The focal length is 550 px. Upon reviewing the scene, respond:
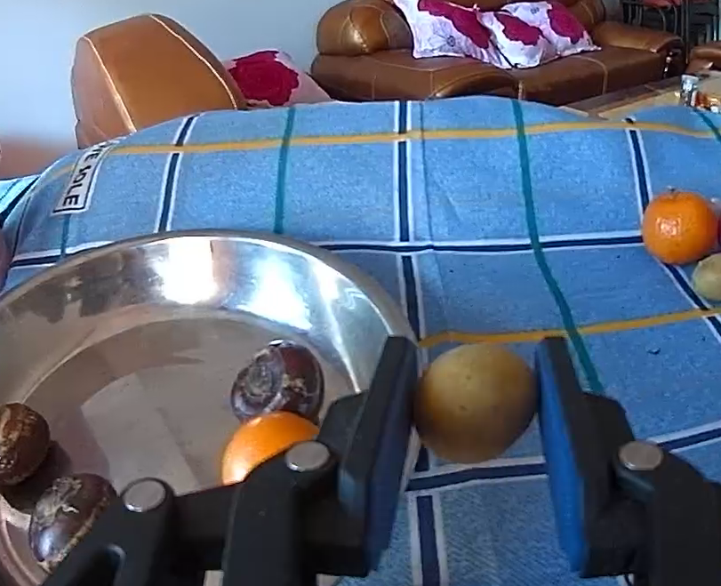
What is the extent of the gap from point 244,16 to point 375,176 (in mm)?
2325

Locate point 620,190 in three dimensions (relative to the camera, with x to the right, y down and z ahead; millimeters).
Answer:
(163, -63, 312)

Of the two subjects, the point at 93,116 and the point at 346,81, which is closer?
the point at 93,116

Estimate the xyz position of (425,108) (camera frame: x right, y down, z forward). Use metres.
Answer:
(0.042, -0.124, 0.350)

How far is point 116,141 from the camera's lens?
1.214 ft

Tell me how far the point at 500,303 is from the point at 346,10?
245.7cm

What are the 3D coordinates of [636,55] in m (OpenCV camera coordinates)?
(1.550, -1.347, 2.599)

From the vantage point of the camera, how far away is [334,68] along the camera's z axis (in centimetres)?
235.1

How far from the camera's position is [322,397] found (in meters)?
0.208

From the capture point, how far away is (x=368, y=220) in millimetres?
329

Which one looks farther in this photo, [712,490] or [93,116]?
[93,116]

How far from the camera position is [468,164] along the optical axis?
0.329 metres

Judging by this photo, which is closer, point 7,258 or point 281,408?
point 281,408

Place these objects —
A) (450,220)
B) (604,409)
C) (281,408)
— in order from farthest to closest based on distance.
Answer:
(450,220), (281,408), (604,409)

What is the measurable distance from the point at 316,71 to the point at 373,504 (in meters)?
2.601

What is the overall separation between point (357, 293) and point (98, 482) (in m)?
0.135

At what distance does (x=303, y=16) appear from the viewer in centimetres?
240.4

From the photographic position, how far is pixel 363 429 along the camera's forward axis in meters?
0.089

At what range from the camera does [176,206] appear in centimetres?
34.0

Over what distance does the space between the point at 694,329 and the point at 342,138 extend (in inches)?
9.52

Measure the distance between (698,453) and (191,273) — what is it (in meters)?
0.256

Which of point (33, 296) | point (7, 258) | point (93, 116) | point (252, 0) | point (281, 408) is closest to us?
point (281, 408)

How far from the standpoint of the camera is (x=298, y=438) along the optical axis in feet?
0.592
